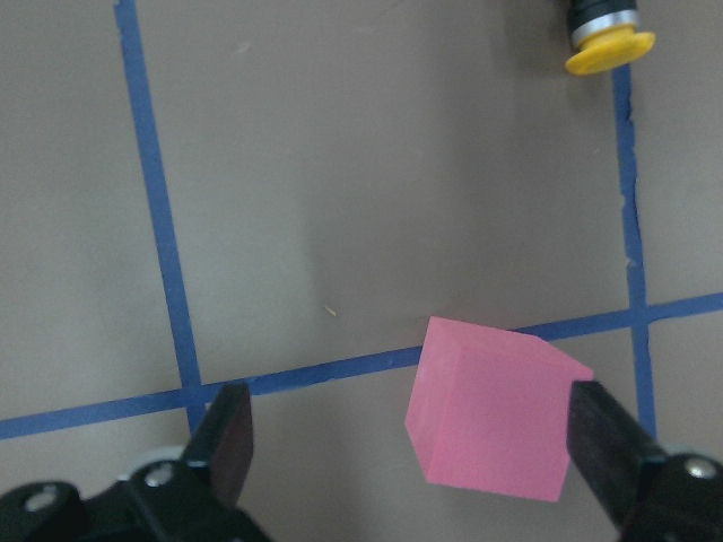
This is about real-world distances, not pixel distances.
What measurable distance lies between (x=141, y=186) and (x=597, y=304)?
0.797ft

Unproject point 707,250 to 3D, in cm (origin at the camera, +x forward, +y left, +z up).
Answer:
(28.6, -18.3, 1.0)

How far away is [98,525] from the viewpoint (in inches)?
3.77

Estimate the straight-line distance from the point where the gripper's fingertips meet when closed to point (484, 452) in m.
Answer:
0.080

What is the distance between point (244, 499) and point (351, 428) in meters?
0.068

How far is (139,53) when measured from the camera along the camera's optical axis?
25.2 centimetres

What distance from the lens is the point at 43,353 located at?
0.865 ft

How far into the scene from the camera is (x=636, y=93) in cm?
27.4

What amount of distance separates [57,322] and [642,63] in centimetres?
32.5

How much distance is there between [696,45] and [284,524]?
333 millimetres

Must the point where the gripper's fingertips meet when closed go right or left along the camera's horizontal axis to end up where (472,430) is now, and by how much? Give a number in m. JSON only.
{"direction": "right", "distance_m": 0.031}

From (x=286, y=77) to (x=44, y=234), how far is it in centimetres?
14.1

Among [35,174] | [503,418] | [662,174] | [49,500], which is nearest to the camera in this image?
[49,500]

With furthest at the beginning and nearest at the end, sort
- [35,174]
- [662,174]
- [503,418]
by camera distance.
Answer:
[662,174] > [35,174] > [503,418]

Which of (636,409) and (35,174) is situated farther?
(636,409)

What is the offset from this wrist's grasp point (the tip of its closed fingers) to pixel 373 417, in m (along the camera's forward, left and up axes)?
(0.122, 0.010, -0.040)

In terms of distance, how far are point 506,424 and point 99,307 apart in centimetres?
20.2

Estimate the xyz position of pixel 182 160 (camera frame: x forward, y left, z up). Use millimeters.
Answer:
(259, 92, 53)

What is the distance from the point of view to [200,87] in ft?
0.841

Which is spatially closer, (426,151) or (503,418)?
(503,418)

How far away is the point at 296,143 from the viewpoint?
26.3 centimetres

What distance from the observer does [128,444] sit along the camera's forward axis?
27.2cm

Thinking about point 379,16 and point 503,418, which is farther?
point 379,16

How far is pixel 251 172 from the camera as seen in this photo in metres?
0.263

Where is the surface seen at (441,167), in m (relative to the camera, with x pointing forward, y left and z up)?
(0.270, -0.036, 0.052)

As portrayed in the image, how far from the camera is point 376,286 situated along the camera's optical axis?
0.898 feet

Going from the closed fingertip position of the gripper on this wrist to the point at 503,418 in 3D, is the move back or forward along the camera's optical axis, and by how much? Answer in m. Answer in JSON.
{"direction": "forward", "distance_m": 0.061}
